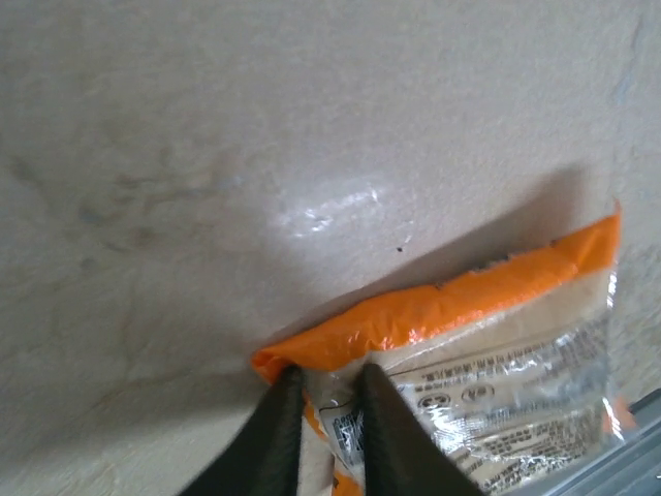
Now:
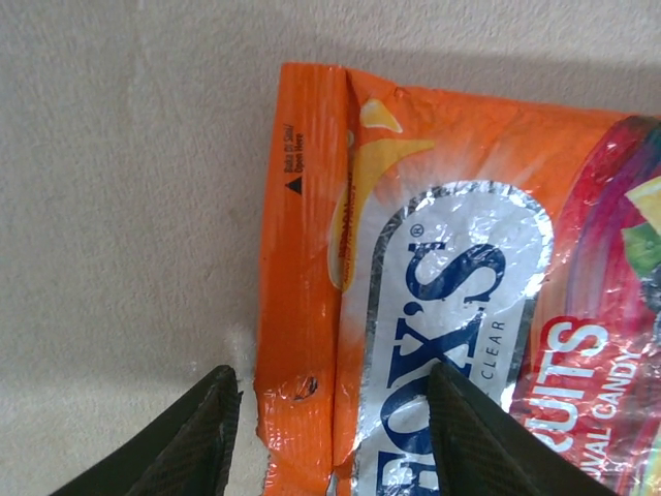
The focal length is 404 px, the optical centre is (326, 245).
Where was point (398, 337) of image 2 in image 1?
moved
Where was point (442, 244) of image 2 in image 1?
moved
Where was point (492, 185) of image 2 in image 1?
moved
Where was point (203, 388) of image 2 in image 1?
on the gripper
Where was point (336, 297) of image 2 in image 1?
moved
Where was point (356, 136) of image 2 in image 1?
moved
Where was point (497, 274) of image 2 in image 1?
moved
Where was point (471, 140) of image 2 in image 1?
moved
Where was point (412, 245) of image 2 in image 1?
moved
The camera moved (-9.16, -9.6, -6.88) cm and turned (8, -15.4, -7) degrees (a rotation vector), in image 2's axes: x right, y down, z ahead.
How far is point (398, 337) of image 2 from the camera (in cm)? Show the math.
Match in image 1: it moved, so can't triangulate
Estimated depth ≈ 8.2 cm
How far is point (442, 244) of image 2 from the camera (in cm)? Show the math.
Match in image 1: it moved, so can't triangulate
Estimated depth ≈ 7.5 cm
